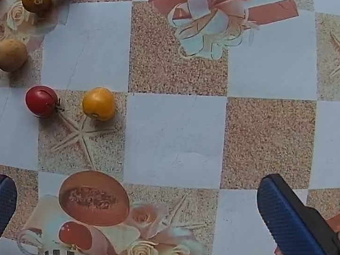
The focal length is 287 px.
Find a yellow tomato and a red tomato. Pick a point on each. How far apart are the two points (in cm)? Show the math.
Yellow tomato: at (99, 104), depth ≈ 17.8 cm
Red tomato: at (41, 100), depth ≈ 18.4 cm
Gap across the image ≈ 4.0 cm
Depth gap = 18.4 − 17.8 = 0.6 cm
Total distance = √(gap across the image² + depth gap²) = √(4.0² + 0.6²) = 4.0 cm
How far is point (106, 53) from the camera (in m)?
0.196
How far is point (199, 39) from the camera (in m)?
0.185
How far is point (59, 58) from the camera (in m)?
0.202
